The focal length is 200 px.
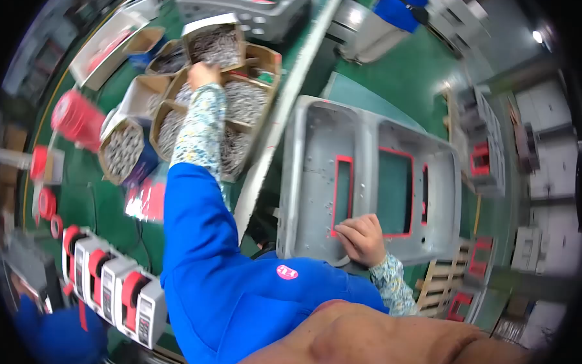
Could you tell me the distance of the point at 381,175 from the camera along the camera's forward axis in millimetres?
657

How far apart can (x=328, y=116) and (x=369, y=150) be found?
144mm

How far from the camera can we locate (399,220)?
66.4cm

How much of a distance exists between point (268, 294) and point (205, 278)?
0.234ft

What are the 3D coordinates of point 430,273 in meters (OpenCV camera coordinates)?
(1.370, 0.879, 1.426)

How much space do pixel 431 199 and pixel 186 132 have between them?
0.78 meters

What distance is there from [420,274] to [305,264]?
195.6 cm

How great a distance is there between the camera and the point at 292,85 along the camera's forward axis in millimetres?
598

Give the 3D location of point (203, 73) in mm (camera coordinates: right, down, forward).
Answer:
(-190, -239, 359)

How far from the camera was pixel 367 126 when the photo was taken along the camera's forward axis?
1.423 feet

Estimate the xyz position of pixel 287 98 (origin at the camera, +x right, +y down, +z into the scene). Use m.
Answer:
(-0.009, -0.262, 0.591)

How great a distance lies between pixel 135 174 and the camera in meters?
0.42

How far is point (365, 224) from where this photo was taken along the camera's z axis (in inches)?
13.19

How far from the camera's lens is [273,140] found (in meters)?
0.57

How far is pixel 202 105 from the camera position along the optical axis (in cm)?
32.7

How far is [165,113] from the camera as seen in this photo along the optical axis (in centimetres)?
44.4

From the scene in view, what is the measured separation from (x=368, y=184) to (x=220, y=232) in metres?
0.33
